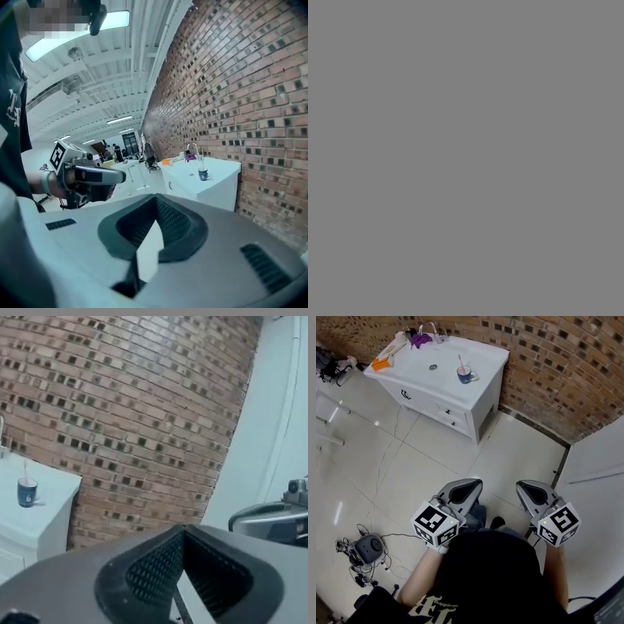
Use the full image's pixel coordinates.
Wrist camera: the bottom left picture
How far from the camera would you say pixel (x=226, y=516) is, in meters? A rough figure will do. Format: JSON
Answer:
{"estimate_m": 0.89}
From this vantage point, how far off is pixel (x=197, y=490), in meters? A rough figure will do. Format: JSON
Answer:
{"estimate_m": 1.03}
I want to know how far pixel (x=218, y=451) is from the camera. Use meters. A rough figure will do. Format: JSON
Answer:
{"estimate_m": 0.98}
